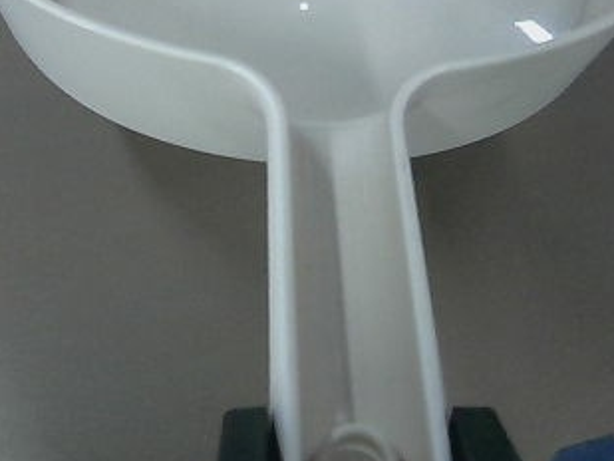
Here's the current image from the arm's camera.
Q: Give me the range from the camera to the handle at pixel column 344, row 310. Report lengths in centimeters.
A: 18.9
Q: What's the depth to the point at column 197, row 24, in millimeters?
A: 288
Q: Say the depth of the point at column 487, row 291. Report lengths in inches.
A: 13.0
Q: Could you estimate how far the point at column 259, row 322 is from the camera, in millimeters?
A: 327
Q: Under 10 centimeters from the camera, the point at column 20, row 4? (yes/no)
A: No.
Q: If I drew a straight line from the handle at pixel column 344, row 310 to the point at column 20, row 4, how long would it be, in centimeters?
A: 10.4
